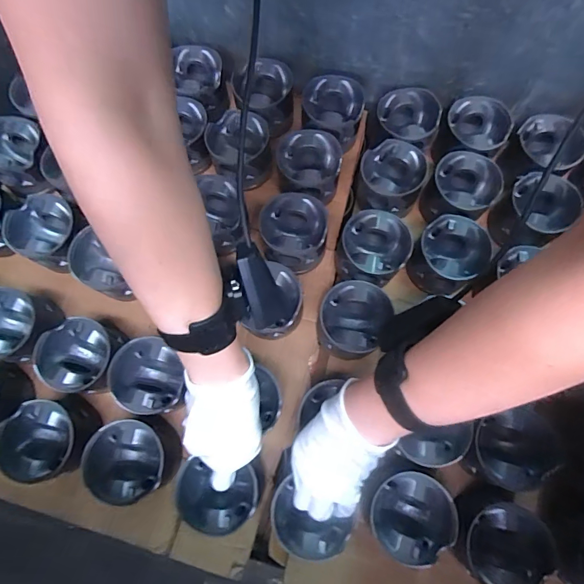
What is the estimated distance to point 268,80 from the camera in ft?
1.982

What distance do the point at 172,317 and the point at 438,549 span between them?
366mm

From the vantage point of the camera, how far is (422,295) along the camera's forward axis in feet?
1.839

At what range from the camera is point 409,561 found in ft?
1.325

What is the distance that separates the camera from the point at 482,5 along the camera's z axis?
46.0 cm

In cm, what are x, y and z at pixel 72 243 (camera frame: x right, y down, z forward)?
(-27.4, -6.1, 50.1)

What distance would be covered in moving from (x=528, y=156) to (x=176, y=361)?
54.2 centimetres

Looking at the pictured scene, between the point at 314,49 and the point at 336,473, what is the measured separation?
548 millimetres

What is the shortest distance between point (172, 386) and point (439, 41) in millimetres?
554

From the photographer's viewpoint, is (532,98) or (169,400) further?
(532,98)

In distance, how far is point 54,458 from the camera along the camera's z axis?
454 mm

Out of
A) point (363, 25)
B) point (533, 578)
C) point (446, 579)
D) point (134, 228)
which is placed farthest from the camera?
point (363, 25)

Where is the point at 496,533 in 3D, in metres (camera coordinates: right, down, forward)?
(0.226, 0.266, 0.443)

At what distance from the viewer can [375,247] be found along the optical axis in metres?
0.545

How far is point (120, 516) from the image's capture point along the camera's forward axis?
49.3 cm

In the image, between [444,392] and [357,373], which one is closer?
[444,392]

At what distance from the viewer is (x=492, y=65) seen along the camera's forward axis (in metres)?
0.525

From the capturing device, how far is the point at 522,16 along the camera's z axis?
18.19 inches

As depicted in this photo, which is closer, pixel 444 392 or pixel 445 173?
pixel 444 392

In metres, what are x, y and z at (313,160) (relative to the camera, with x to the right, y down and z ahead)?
(0.031, -0.188, 0.574)

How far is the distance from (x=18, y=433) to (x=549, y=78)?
797 millimetres

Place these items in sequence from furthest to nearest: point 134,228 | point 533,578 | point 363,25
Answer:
point 363,25 > point 533,578 > point 134,228

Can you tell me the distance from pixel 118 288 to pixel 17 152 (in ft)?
0.948
